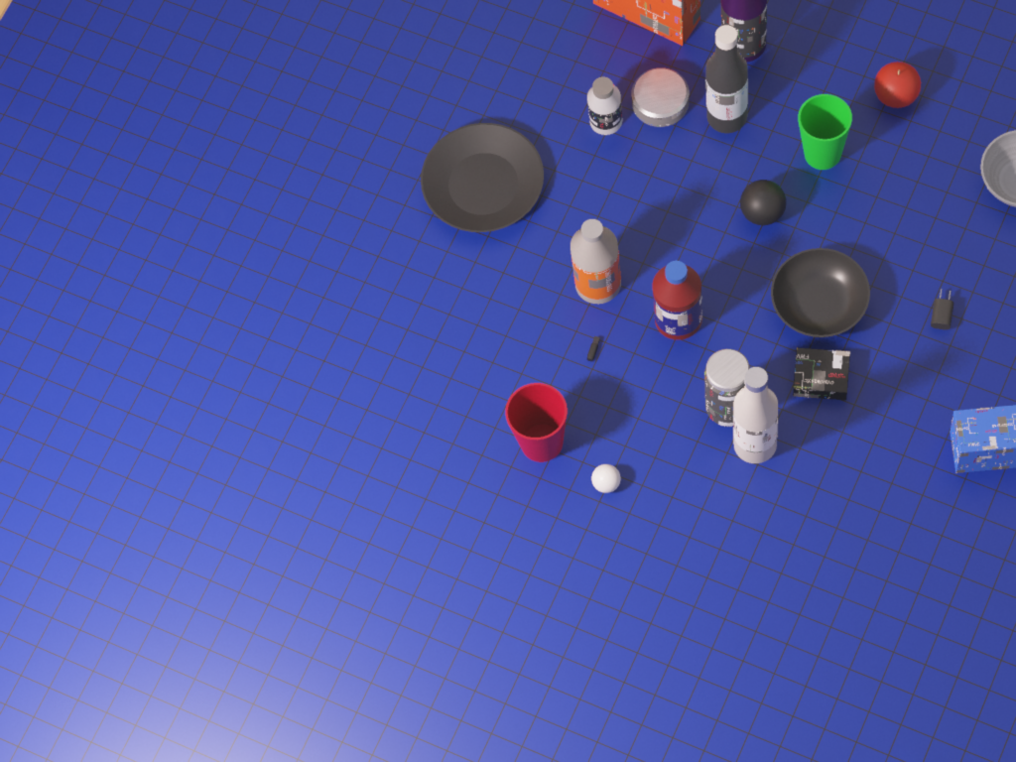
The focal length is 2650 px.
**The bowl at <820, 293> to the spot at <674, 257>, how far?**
0.22 meters

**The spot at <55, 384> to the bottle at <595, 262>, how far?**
0.81 meters

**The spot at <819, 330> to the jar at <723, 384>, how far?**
0.23 meters

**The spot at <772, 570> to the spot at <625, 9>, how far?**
0.91 meters

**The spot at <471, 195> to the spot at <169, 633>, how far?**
0.78 meters

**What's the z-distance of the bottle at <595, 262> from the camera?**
3.71 meters

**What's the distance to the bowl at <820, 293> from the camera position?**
3.79 meters

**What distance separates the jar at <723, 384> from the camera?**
3.61 meters

